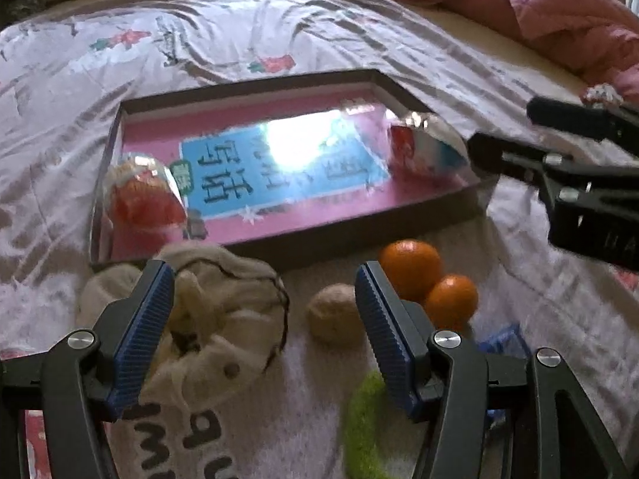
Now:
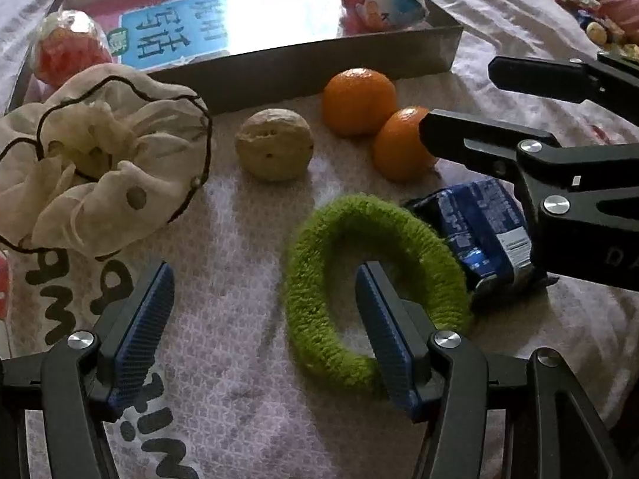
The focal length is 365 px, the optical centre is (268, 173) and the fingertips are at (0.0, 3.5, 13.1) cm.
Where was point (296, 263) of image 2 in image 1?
[355, 416]
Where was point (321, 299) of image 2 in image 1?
[373, 442]
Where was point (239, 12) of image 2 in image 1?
[295, 152]
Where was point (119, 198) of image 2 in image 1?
[217, 370]
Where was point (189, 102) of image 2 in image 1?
[270, 282]
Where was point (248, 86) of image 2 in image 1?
[312, 248]
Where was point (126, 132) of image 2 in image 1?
[215, 306]
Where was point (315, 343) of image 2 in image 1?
[369, 474]
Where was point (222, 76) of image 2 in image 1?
[291, 244]
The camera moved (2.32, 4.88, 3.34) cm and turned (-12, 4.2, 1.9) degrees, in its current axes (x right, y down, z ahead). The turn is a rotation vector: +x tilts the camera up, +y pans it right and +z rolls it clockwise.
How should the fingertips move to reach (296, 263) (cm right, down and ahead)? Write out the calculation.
In image 1: (355, 416)
Lens distortion: too large to triangulate
Depth by eye ≈ 13.2 cm
Right of the camera = (x - centre x) · depth / focal length = (296 - 268) · 13.2 / 365 = 1.0 cm
Down from the camera = (y - centre y) · depth / focal length = (263 - 173) · 13.2 / 365 = 3.3 cm
From the fingertips = (right, down, depth) - fingertips = (1.0, 3.3, 13.2) - (0.0, 3.5, 13.1) = (1.0, -0.2, 0.1) cm
Between the fingers? yes
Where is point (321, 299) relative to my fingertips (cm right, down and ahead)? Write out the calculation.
In image 1: (373, 442)
Lens distortion: too large to triangulate
Depth by eye ≈ 12.4 cm
Right of the camera ≈ 1.9 cm
Down from the camera ≈ 4.5 cm
From the fingertips = (right, down, depth) - fingertips = (1.9, 4.5, 12.4) - (0.0, 3.5, 13.1) = (1.9, 1.0, -0.7) cm
Between the fingers? yes
